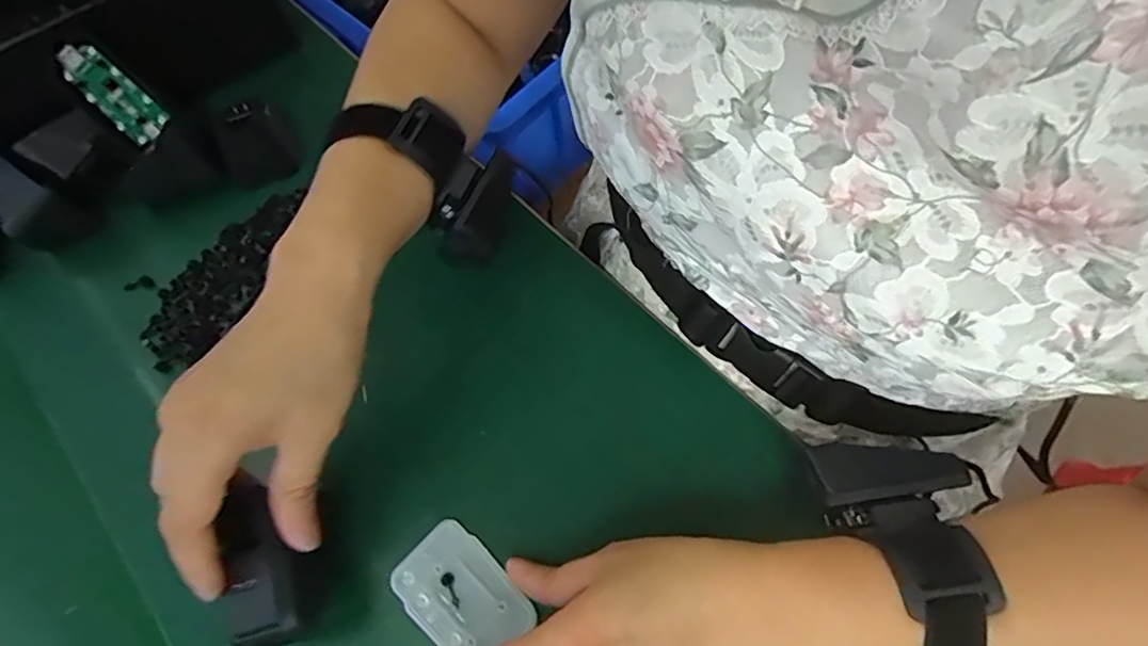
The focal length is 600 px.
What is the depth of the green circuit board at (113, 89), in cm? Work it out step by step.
Edges: (62, 46), (158, 137)
True span ~ 8.8 cm
Span in pixels = sqrt((158 - 62)**2 + (137 - 46)**2) = 132 px
Distance = focal length * true span / span in pixels = 600 * 8.8 / 132 = 40.0 cm
